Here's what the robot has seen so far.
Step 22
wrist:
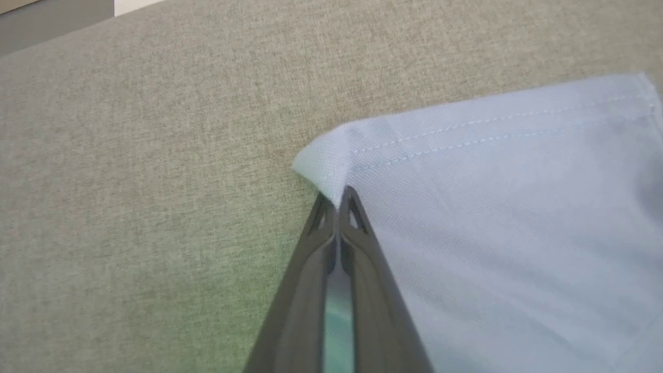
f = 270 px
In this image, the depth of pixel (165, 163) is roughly 104 millimeters.
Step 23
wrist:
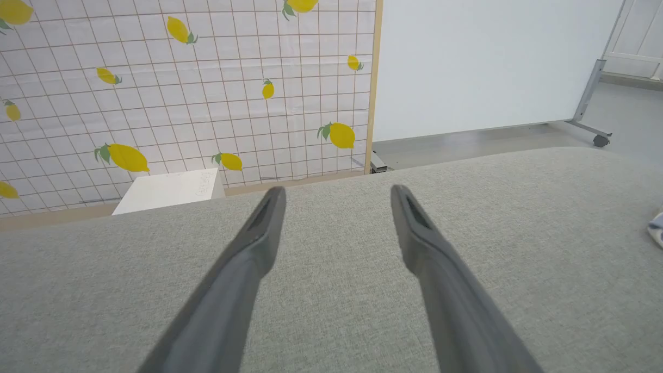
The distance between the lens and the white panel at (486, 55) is 924 millimeters.
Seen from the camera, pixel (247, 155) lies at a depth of 727 millimeters.
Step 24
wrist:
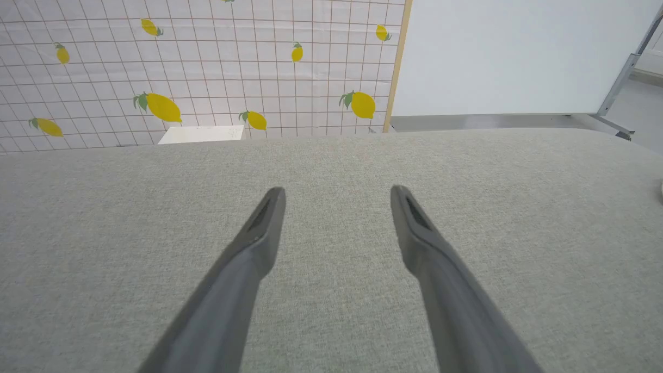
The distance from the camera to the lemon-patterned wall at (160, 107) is 702 millimeters.
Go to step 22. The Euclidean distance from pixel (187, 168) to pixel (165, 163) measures 10 millimeters.
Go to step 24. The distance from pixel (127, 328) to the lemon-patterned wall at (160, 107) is 720 millimeters.
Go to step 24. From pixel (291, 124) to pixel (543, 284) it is 709 millimeters.
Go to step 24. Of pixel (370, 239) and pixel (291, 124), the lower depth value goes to pixel (370, 239).
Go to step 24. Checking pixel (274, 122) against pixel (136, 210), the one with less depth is pixel (136, 210).
